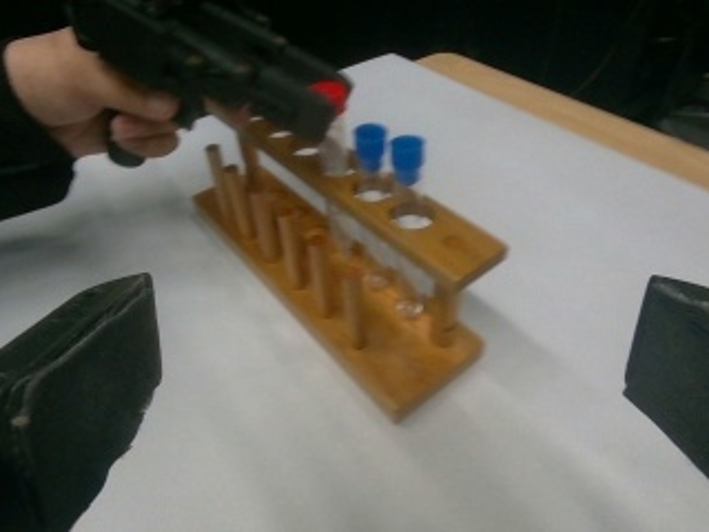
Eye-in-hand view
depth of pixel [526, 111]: 20.9 in
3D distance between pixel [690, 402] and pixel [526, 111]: 20.1 in
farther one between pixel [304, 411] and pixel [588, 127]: pixel [588, 127]
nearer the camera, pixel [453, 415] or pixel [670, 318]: pixel [670, 318]
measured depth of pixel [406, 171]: 8.7 in
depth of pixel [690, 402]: 3.0 in
